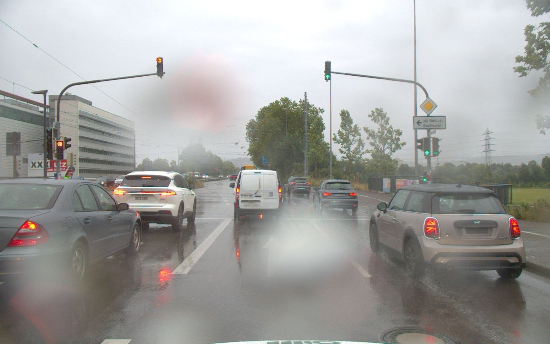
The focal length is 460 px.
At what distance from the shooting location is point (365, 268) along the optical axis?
7.98m

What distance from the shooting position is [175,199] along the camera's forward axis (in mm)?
12648

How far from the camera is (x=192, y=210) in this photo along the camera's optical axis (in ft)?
49.5

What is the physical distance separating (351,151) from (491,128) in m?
28.7

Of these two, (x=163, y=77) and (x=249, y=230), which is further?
(x=163, y=77)

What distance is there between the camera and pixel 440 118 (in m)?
21.5

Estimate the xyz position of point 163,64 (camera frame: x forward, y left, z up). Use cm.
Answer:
(2102, 526, 454)

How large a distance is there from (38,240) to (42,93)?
14.5 metres

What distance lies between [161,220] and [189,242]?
188 centimetres

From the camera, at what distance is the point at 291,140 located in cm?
7634

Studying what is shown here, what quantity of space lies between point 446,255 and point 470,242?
1.35ft

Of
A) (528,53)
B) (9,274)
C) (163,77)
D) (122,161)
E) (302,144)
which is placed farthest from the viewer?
(302,144)

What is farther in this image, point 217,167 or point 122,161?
point 217,167

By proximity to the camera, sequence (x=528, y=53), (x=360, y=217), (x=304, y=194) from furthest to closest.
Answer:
(x=304, y=194) → (x=360, y=217) → (x=528, y=53)

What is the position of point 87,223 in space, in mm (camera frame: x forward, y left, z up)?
(6284, 2609, -699)

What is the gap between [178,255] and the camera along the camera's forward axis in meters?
12.6

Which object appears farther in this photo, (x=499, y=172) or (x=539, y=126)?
(x=499, y=172)

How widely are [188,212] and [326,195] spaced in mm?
8427

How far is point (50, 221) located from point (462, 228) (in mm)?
5373

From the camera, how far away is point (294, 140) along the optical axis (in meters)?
75.7

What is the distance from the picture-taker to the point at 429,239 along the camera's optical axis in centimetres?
680

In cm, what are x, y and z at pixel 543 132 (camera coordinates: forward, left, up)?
(1597, -911, 123)

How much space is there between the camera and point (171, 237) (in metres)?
12.5
